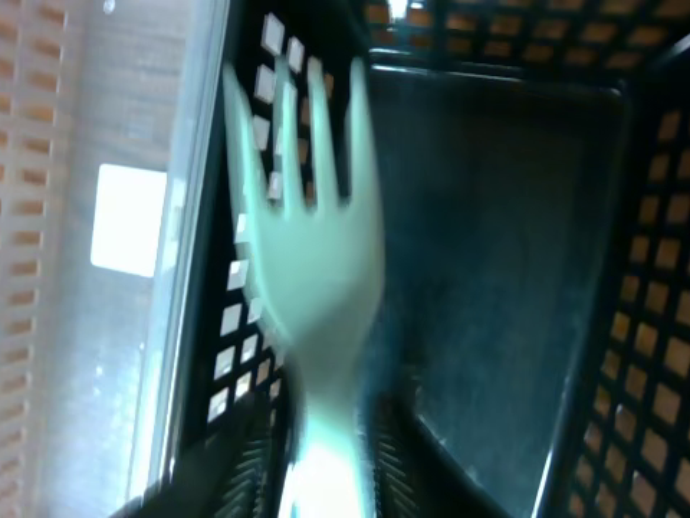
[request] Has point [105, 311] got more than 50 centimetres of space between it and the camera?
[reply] no
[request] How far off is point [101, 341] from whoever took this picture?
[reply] roughly 21 centimetres
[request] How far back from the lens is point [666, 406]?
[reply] roughly 13 centimetres
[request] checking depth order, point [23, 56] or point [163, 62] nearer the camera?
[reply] point [23, 56]
